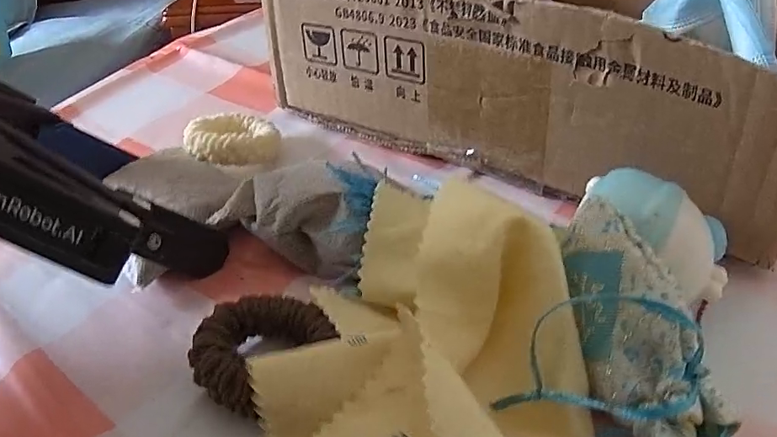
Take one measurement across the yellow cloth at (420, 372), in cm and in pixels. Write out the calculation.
Real size ≈ 7.2 cm
Edge pixels: (256, 402), (529, 353)
Size in the image = sqrt((529 - 256)^2 + (402 - 353)^2) = 277 px
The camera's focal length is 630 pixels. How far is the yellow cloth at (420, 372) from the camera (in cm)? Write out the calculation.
Distance = focal length * real size / size in the image = 630 * 7.2 / 277 = 16.4 cm
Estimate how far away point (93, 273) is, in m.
0.154
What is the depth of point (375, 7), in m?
0.239
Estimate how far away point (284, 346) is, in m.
0.183
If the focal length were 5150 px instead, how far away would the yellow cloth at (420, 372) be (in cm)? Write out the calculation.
Distance = focal length * real size / size in the image = 5150 * 7.2 / 277 = 133.9 cm
